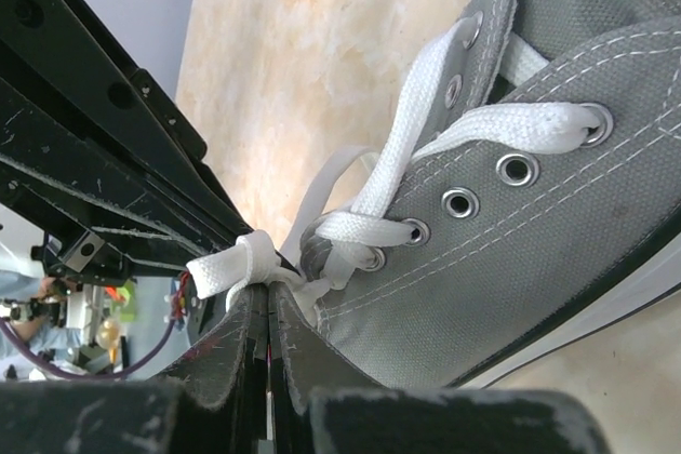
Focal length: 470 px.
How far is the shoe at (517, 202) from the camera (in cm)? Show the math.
Real size: about 7.8 cm
Edge pixels: (403, 88), (627, 313)
Size in the image = sqrt((627 - 403)^2 + (313 - 88)^2) = 317 px
Depth = focal length * real size / size in the image = 470 * 7.8 / 317 = 11.6 cm
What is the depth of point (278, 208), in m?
0.34
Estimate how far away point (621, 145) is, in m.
0.09
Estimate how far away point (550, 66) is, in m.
0.10
